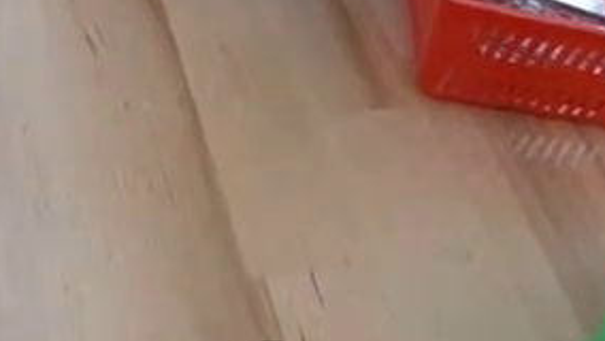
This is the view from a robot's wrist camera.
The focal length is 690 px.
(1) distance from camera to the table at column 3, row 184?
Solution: approx. 22.9 cm
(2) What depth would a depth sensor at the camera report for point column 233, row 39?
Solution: approx. 29.2 cm
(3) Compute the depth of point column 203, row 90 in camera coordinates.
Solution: approx. 27.1 cm
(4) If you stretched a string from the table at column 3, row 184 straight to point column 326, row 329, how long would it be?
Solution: approx. 11.3 cm
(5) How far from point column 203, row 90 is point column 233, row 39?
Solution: approx. 3.2 cm
